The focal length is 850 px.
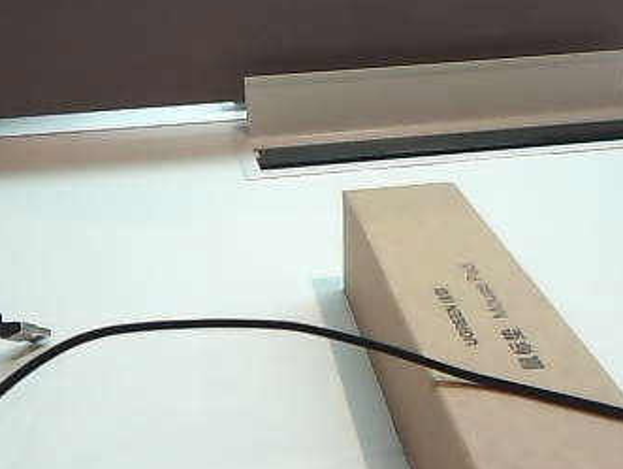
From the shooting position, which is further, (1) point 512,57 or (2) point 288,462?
(1) point 512,57

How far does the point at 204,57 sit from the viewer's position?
781mm

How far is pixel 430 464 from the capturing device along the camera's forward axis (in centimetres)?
34.2

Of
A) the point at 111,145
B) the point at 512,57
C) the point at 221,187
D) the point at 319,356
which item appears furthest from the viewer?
the point at 512,57

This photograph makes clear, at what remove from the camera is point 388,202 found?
1.544 ft

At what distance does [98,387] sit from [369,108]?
1.427 feet

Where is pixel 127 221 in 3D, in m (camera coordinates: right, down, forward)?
(-0.134, -0.010, 0.618)

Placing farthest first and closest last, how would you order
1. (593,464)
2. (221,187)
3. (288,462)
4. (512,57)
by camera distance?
1. (512,57)
2. (221,187)
3. (288,462)
4. (593,464)

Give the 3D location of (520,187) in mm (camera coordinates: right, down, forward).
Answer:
(160, -36, 661)

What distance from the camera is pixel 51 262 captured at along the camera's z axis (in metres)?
0.560

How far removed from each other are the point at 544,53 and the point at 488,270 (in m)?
0.503

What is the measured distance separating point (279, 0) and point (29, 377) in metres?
0.447

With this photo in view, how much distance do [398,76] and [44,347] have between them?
1.444 feet

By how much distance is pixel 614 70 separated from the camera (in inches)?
32.28

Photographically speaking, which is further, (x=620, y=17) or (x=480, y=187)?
(x=620, y=17)

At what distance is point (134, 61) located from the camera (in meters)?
0.772

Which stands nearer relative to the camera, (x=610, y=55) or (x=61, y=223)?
(x=61, y=223)

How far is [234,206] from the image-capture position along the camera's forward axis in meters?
0.635

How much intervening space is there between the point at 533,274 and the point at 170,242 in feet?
0.786

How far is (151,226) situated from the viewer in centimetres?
60.7

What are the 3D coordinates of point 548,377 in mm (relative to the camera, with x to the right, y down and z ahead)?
(87, 53, 324)

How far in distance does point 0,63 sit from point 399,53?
1.212 feet

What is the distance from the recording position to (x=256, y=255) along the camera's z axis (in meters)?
0.564
